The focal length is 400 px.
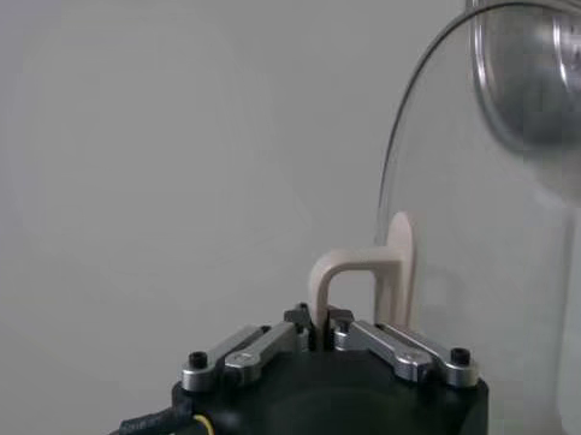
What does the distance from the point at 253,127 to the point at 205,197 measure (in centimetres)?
13.7

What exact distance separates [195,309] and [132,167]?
0.863 feet

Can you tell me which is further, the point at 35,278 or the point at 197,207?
the point at 35,278

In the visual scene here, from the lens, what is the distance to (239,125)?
2.084 feet

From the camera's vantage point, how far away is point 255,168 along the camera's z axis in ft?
2.087

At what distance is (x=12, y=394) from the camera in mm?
762

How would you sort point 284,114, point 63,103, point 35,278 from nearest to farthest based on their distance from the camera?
point 284,114 → point 63,103 → point 35,278

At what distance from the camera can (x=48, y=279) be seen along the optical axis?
72.6 centimetres

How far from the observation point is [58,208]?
71.2cm

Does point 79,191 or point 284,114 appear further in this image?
point 79,191

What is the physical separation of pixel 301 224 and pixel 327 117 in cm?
17.1

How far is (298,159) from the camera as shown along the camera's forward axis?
625 mm

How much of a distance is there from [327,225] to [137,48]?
0.421m

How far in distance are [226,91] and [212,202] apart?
178 millimetres

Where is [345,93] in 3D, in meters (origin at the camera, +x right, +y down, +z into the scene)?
(0.084, -0.189, 0.607)

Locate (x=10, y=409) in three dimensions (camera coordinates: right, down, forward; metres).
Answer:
(-0.550, 0.375, 0.767)

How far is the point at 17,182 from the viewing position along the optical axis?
71.4 cm

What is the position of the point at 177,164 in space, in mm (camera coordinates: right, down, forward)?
(-185, -87, 652)

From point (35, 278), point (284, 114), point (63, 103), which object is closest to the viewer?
point (284, 114)

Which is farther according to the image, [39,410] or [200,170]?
[39,410]

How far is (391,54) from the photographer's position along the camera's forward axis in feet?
1.943

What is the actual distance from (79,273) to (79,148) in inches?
8.78

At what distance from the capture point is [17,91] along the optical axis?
682 millimetres
